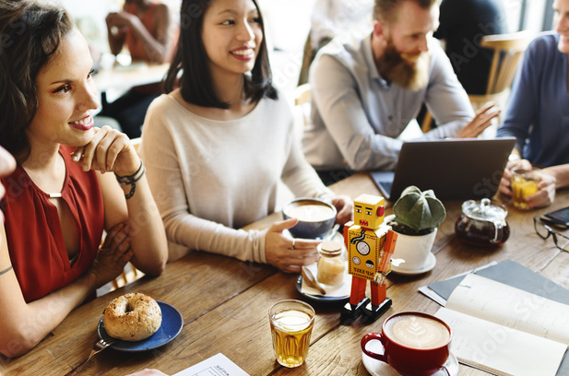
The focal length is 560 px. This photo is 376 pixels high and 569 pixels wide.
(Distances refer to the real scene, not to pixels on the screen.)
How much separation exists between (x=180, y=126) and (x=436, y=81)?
1276 mm

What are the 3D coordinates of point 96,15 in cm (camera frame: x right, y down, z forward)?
(-184, -169, 537)

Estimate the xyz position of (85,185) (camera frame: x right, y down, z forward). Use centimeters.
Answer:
(-51, -1, 142)

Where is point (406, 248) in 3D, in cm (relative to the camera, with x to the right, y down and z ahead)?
(28, 14, 131)

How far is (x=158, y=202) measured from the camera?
1675mm

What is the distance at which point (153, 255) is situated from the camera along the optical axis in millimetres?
1378

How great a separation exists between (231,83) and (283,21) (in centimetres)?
629

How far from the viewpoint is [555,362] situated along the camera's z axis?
1059 millimetres

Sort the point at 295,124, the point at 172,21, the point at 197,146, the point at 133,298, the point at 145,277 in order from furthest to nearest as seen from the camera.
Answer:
1. the point at 172,21
2. the point at 295,124
3. the point at 197,146
4. the point at 145,277
5. the point at 133,298

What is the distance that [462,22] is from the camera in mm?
4111

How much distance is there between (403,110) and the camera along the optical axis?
2.49 m

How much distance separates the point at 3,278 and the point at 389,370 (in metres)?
0.76

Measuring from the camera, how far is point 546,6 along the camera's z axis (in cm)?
510

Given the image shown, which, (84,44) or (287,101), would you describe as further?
(287,101)

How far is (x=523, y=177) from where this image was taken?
1.75 metres

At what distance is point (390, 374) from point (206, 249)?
2.14 ft

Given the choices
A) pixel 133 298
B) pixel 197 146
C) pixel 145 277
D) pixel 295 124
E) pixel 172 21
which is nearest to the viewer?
pixel 133 298

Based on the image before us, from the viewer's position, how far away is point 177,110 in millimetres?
1728

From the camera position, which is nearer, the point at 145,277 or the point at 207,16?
the point at 145,277

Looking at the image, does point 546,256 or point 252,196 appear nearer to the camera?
point 546,256

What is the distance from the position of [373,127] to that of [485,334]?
1375mm

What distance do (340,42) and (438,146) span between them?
3.07 ft

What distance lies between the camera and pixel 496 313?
3.93 feet
